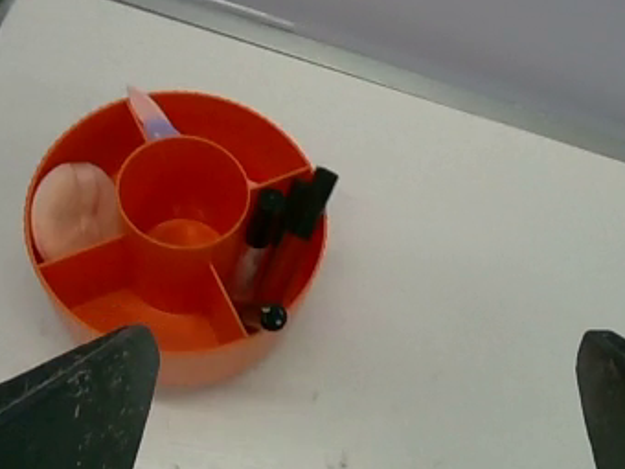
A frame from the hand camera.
If the image is covered over from the top downward, is the pink compact at (74, 208) hidden before the lilac stick at (149, 111)? No.
Sideways bump of the lilac stick at (149, 111) with the gripper: leading edge is left or right, camera view? Left.
With y growing downward, would a filter keeping objects whose y is smaller than the y of the pink compact at (74, 208) keep the lilac stick at (149, 111)? Yes.
If you kept only the pixel columns with index above width / 2, would the lilac stick at (149, 111) still be visible? No.
